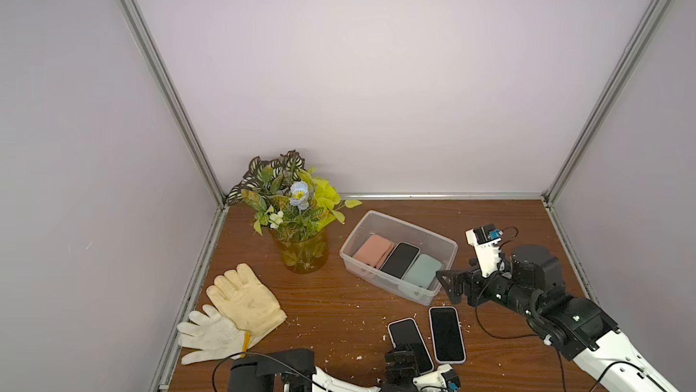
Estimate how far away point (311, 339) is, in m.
0.915
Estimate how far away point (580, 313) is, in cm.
50.1
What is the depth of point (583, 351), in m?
0.477
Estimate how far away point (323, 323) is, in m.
0.941
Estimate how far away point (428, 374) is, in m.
0.732
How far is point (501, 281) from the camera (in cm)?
61.0
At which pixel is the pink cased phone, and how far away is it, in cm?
(374, 251), 106.6 cm
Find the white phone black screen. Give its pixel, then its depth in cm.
(445, 324), 91.8 cm
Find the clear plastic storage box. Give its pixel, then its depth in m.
(406, 260), 1.048 m
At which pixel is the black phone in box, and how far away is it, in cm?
(398, 263), 104.6 cm
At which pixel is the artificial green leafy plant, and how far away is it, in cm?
(291, 202), 87.1 cm
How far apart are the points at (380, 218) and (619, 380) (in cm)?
71.6
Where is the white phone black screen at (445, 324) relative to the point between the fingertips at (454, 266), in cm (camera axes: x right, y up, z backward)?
2.6, -17.2, -18.8
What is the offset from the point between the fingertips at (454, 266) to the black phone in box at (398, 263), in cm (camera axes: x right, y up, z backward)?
-8.6, -2.5, -31.7
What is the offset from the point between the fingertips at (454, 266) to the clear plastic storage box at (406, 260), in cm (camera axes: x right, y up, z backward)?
-6.4, -1.7, -31.8
